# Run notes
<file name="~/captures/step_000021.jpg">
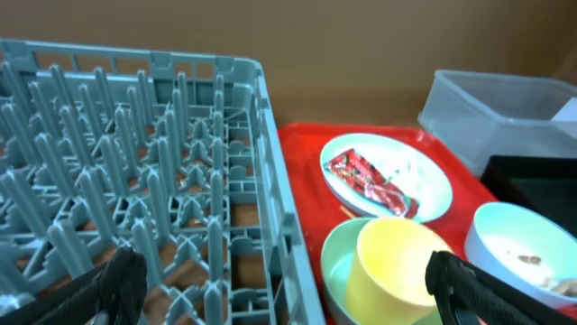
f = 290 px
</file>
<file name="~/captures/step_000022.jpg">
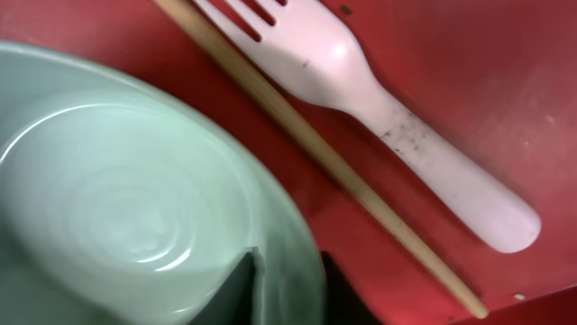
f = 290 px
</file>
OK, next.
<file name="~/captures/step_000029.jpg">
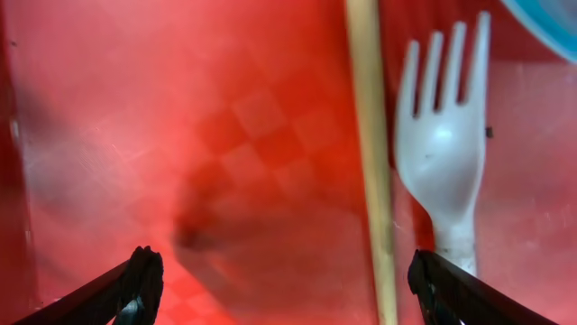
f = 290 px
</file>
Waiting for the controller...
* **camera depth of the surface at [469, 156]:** 8.5 centimeters.
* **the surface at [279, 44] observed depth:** 7.7 centimeters.
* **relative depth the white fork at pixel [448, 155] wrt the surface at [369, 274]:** -3.6 centimeters.
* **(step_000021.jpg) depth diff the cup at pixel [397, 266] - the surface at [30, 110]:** -14.5 centimeters.
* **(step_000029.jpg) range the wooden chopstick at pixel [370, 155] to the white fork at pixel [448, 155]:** 2.2 centimeters.
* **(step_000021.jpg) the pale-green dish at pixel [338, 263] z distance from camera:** 29.9 centimeters.
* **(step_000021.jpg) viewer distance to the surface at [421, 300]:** 19.9 centimeters.
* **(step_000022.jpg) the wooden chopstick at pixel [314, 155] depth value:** 10.2 centimeters.
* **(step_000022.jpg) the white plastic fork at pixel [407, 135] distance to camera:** 10.0 centimeters.
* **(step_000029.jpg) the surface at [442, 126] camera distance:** 8.2 centimeters.
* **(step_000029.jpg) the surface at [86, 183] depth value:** 9.4 centimeters.
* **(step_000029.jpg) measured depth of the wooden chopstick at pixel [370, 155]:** 9.1 centimeters.
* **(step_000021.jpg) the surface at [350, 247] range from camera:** 30.5 centimeters.
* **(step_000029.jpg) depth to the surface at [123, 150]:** 8.9 centimeters.
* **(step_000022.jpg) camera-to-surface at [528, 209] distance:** 12.3 centimeters.
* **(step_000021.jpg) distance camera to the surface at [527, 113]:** 64.1 centimeters.
